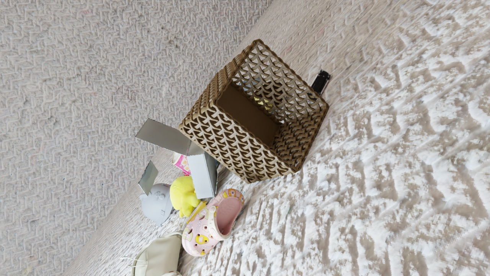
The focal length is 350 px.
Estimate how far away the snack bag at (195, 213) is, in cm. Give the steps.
Opposite edges: (205, 200), (187, 223)
Real size parallel to the image plane ~ 9.4 cm
Size in pixels = sqrt((205 - 187)**2 + (223 - 200)**2) = 29 px
Depth = focal length * real size / size in pixels = 350 * 9.4 / 29 = 113.4 cm
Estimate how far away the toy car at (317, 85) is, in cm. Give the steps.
Opposite edges: (326, 71), (310, 99)
Real size parallel to the image plane ~ 8.9 cm
Size in pixels = sqrt((326 - 310)**2 + (99 - 71)**2) = 32 px
Depth = focal length * real size / size in pixels = 350 * 8.9 / 32 = 97.3 cm
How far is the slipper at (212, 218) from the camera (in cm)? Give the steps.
Opposite edges: (235, 189), (190, 255)
Real size parallel to the image plane ~ 19.4 cm
Size in pixels = sqrt((235 - 190)**2 + (255 - 189)**2) = 80 px
Depth = focal length * real size / size in pixels = 350 * 19.4 / 80 = 84.9 cm
